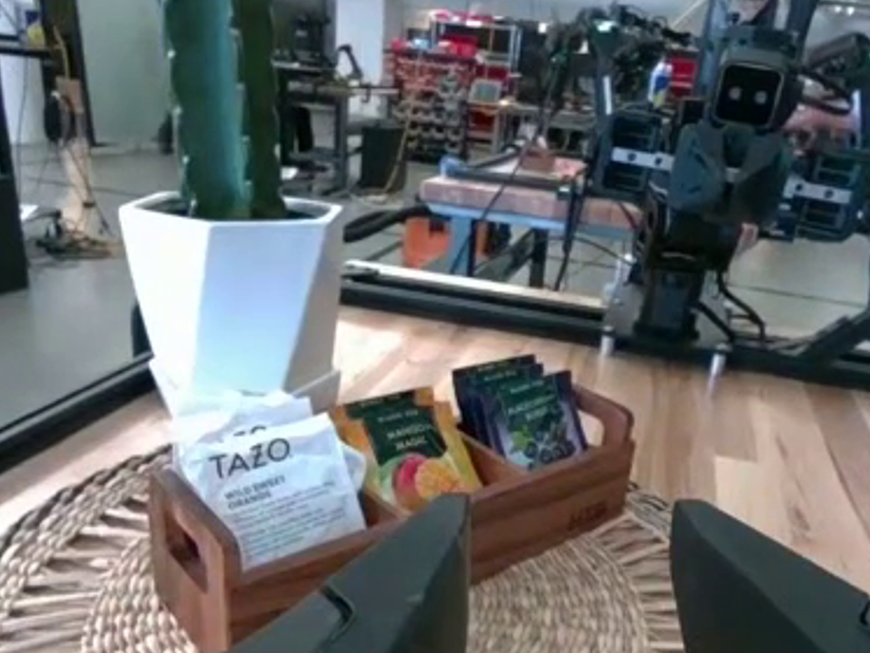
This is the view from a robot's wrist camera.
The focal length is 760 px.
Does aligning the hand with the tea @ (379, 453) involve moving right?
No.
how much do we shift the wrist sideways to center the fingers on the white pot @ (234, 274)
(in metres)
Maybe 0.189 m to the left.
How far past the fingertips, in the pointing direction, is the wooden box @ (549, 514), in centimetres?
25.2 cm in the pointing direction.
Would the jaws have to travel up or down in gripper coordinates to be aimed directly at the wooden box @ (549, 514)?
You'd move down.
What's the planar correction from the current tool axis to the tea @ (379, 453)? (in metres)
It's 0.080 m to the left and 0.096 m down.
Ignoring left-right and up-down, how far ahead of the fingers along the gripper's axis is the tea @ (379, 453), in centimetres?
Estimated 24.8 cm.
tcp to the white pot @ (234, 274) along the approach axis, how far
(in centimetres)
Approximately 37.1 cm.
